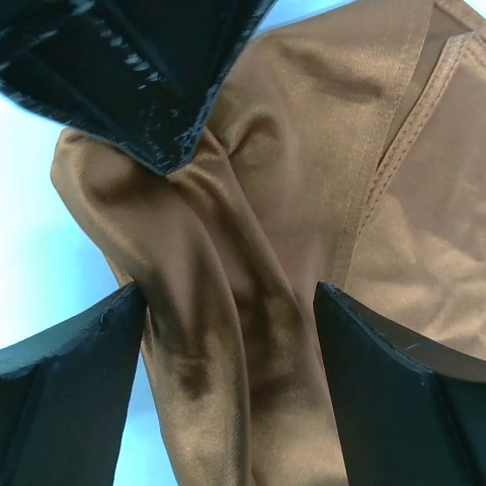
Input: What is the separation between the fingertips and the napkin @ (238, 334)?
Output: 22 mm.
